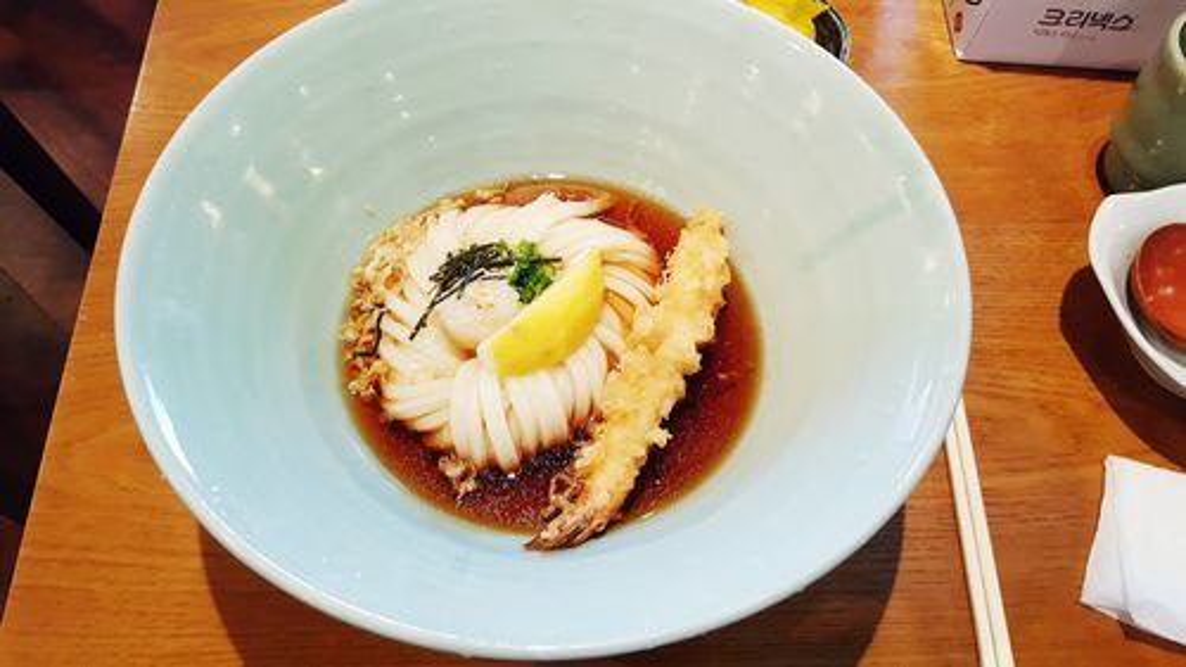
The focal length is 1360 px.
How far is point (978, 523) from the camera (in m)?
0.538
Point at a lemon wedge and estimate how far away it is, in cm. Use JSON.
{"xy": [549, 321], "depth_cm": 55.0}
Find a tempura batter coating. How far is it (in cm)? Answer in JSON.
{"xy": [643, 385], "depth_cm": 55.7}
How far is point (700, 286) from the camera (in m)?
0.575
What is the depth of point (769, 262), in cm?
56.8
